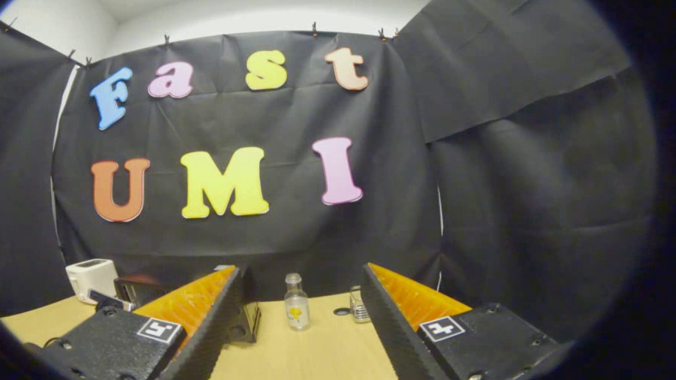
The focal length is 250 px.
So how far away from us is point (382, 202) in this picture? Close to 1.022 m.
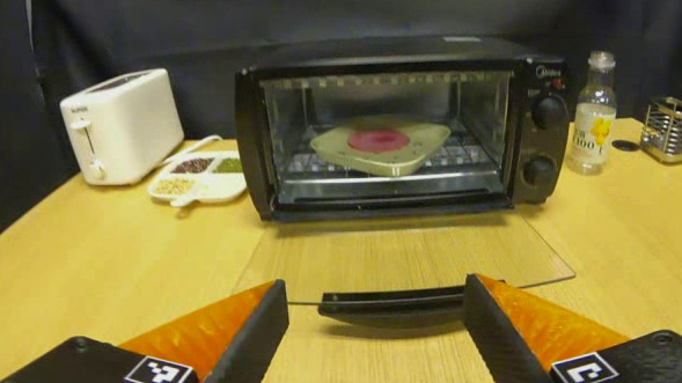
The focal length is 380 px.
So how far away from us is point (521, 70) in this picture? Close to 0.291 m.
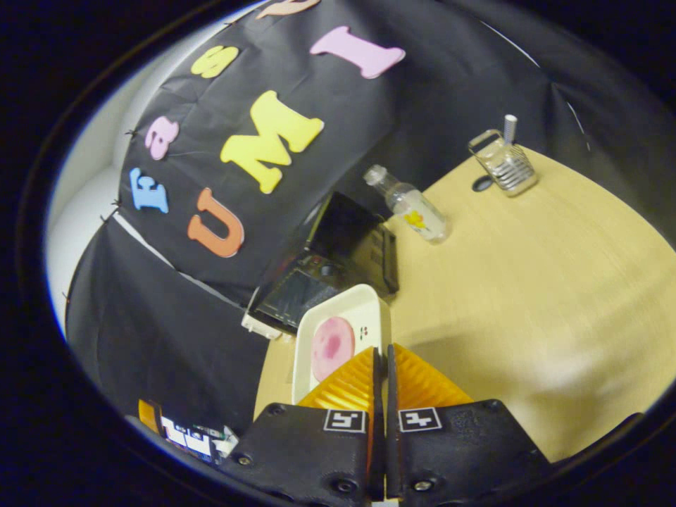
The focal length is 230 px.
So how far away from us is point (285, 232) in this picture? Close to 0.854 m.
